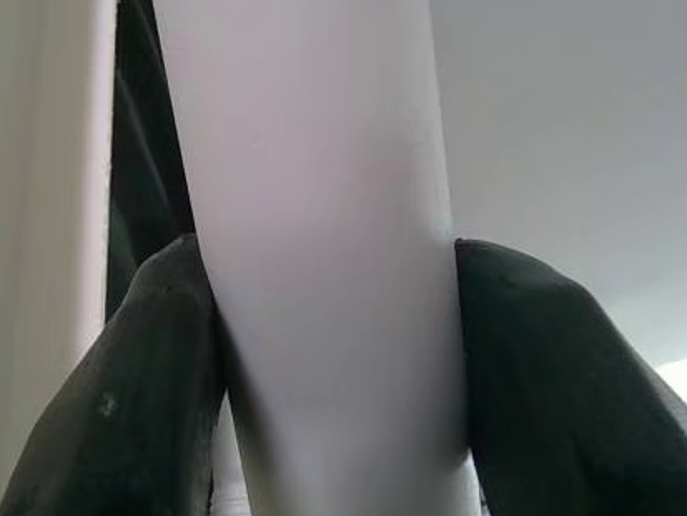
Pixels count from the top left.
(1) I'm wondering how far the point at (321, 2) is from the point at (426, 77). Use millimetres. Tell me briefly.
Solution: ~15 mm
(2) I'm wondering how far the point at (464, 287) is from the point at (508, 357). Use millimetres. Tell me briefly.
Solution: ~11 mm
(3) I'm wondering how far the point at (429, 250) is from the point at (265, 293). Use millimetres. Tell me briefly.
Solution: ~19 mm
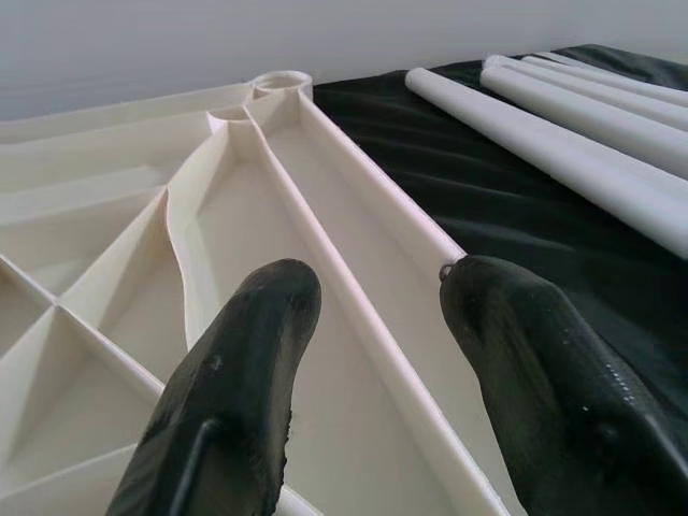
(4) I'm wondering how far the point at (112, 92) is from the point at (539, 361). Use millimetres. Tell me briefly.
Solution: ~523 mm
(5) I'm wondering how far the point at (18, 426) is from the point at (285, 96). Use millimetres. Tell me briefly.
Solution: ~330 mm
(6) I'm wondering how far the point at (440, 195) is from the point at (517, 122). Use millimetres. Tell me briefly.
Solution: ~114 mm
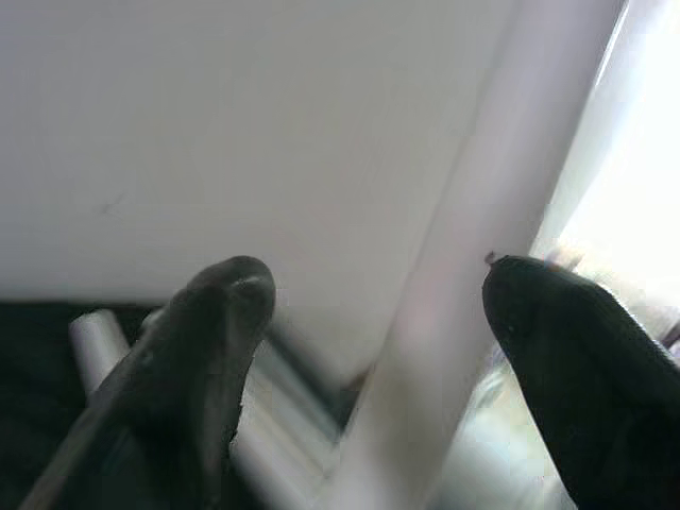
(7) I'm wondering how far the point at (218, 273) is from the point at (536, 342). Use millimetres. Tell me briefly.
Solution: ~62 mm
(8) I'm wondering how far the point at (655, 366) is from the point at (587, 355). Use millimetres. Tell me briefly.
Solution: ~9 mm
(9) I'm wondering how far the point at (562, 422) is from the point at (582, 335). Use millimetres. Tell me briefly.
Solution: ~15 mm
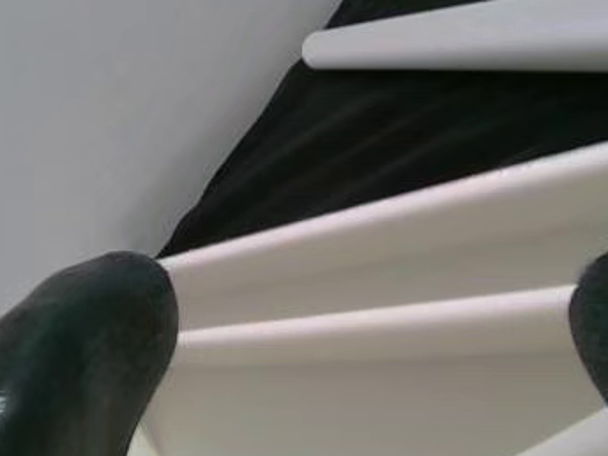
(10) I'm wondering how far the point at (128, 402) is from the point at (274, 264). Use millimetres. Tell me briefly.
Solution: ~274 mm
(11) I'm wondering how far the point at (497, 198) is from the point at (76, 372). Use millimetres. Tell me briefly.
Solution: ~217 mm
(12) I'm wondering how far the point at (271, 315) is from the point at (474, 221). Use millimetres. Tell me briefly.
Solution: ~126 mm
